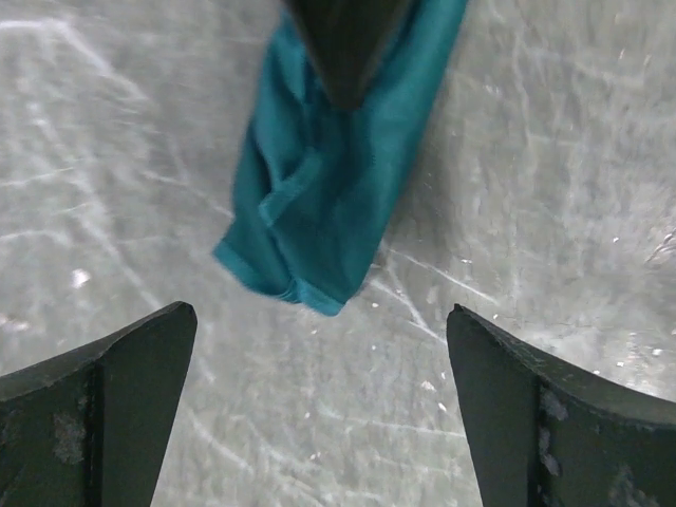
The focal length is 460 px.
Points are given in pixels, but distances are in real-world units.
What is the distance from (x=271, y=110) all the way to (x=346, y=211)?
56 mm

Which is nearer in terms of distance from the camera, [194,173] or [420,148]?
[420,148]

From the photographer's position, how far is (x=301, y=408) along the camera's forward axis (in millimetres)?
257

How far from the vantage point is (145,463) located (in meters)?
0.111

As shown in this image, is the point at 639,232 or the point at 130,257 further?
the point at 130,257

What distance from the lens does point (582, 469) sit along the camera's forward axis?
0.067 m

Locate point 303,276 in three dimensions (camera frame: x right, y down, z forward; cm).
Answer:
(-1.5, 1.0, 19.4)

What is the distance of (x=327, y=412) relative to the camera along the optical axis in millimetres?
253

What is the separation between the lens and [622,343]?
199mm

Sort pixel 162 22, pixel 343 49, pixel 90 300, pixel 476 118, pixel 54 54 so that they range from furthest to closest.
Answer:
pixel 90 300, pixel 54 54, pixel 162 22, pixel 476 118, pixel 343 49

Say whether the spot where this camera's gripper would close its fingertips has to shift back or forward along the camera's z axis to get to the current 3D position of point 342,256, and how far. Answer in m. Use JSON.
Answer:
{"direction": "forward", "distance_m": 0.058}

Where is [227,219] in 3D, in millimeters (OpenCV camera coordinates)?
(-60, -18, 247)

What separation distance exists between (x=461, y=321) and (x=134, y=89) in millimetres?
216

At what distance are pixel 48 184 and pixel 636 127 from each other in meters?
0.314

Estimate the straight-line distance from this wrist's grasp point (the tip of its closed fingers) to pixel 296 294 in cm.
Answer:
5.4

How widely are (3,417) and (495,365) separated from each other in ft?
0.301

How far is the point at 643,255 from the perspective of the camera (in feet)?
0.622

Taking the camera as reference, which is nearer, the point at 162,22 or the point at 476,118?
the point at 476,118

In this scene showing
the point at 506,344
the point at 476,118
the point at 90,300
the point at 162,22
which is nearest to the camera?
the point at 506,344

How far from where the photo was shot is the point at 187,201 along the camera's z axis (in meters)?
0.251

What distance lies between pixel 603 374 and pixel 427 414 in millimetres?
85

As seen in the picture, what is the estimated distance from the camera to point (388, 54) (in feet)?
0.618

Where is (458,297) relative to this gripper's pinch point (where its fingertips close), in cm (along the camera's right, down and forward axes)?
(6.4, 0.3, 6.8)

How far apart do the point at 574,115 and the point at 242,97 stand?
153mm

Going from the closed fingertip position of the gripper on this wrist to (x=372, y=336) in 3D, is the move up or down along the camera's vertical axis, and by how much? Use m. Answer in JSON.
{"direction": "down", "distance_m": 0.024}

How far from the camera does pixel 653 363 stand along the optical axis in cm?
19.7

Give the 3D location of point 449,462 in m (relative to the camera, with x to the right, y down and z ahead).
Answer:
(0.058, 0.109, 0.236)
